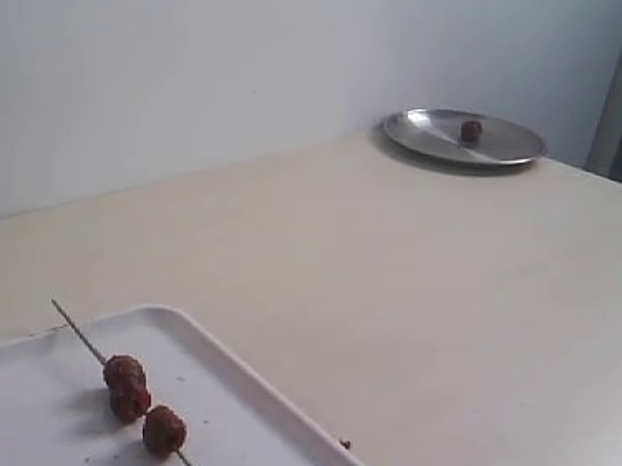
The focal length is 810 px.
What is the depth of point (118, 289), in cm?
65.6
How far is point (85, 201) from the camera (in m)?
0.797
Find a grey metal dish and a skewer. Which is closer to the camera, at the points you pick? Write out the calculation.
Grey metal dish: pixel (427, 131), depth ≈ 104.5 cm
Skewer: pixel (62, 310), depth ≈ 61.4 cm
Comparison: 61.4 < 104.5
Closer to the camera: skewer
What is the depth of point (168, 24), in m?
0.757
